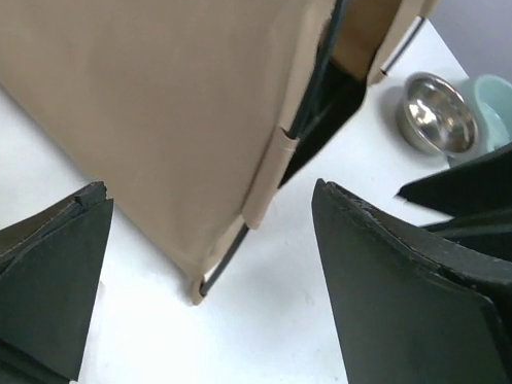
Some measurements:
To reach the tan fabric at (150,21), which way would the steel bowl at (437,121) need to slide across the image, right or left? left
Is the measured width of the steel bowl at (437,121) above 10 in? No
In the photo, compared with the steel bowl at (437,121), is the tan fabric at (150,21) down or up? up
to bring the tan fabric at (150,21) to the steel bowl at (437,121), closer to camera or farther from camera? farther
